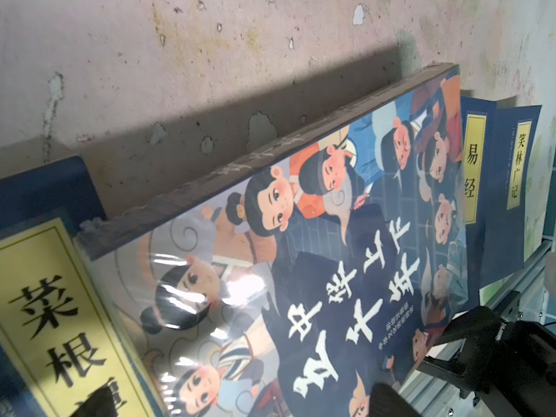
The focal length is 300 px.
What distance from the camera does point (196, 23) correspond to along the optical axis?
0.417 ft

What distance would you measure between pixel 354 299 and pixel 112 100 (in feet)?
0.45

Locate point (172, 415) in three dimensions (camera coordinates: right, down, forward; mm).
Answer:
(-36, 65, 95)

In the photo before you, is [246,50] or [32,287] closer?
[32,287]

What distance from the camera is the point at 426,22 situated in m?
0.25

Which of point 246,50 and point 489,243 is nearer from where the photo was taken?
point 246,50

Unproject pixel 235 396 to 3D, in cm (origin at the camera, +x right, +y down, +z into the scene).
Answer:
(-1.7, 6.7, 11.2)

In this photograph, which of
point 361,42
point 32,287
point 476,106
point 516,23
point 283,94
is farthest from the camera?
point 516,23

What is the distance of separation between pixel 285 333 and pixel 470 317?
0.18m

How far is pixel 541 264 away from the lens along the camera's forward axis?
625mm

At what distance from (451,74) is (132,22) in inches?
6.76

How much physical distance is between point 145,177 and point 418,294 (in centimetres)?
17.1

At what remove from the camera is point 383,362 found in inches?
7.07

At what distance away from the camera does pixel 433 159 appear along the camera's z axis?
19.0 cm

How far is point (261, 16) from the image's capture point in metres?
0.15

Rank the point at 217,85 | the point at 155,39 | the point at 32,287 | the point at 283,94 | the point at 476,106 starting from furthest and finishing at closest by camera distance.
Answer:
the point at 476,106
the point at 283,94
the point at 217,85
the point at 155,39
the point at 32,287

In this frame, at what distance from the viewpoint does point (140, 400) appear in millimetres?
116

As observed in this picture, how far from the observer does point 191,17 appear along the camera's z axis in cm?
12.5

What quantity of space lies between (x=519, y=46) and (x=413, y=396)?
1.235 ft

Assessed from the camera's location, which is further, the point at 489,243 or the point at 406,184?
the point at 489,243

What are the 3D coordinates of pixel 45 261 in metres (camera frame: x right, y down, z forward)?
(-0.075, 0.016, 0.088)

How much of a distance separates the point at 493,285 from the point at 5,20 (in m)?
0.54

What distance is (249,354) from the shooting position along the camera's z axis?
0.12 meters
